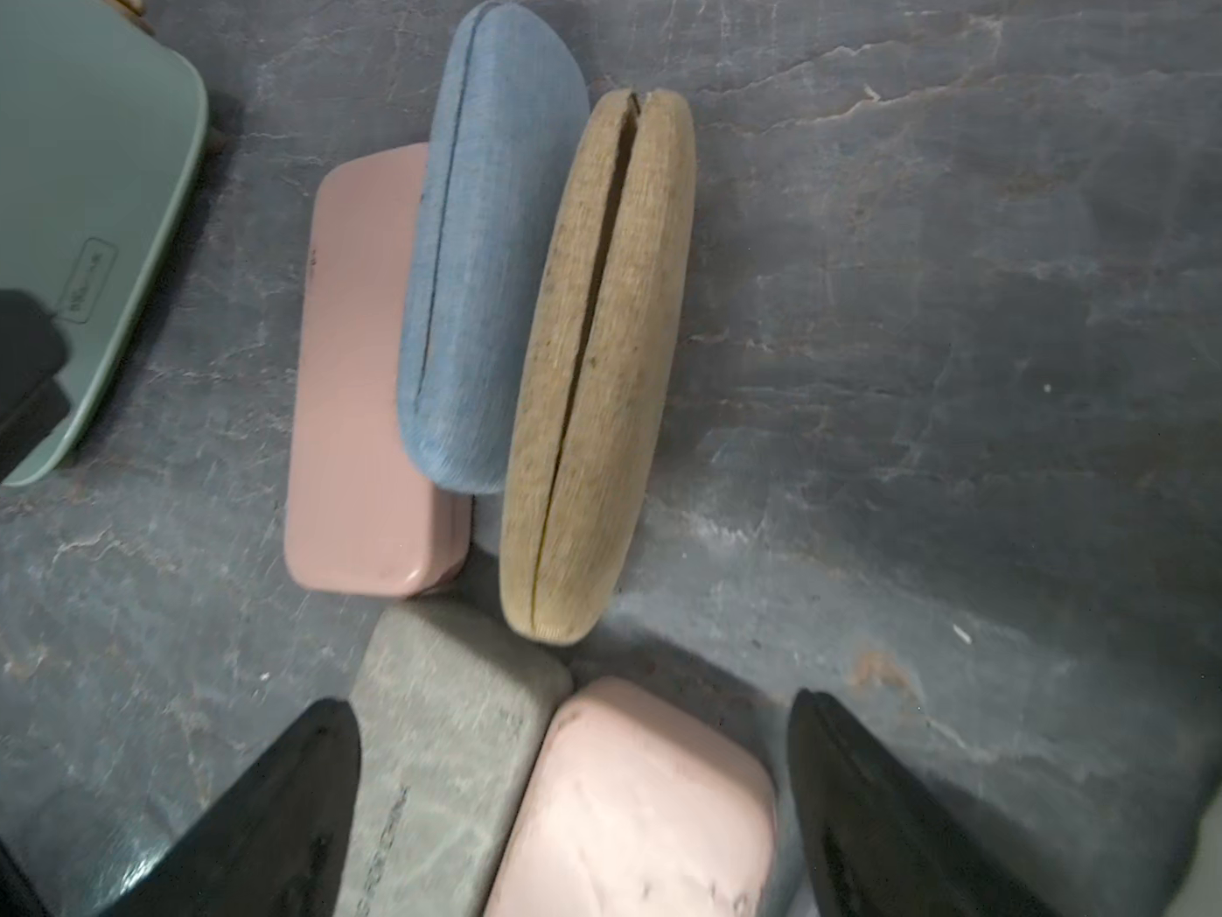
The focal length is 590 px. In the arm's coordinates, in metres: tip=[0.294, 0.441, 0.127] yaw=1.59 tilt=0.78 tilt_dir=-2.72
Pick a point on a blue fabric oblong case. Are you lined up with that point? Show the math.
Blue fabric oblong case: pixel (489, 259)
Going straight down, the gripper lands at: (695, 635)
Offset right in the picture ≈ -0.047 m
Offset up in the picture ≈ 0.105 m
Picture right, in the arm's axes = (cos(yaw), sin(yaw)) = (cos(1.59), sin(1.59)) = (-0.019, 1.000)
Picture up, in the arm's axes = (-sin(yaw), cos(yaw)) = (-1.000, -0.019)
Move = offset right · picture right + offset up · picture up = -0.047 · (-0.019, 1.000) + 0.105 · (-1.000, -0.019) = (-0.104, -0.049) m
Target = tip + move = (0.294, 0.441) + (-0.104, -0.049) = (0.190, 0.392) m
Distance to move = √((-0.104)² + (-0.049)²) = 0.115 m
Lined up (within 0.02 m)? 0.115 ≥ 0.02, so no
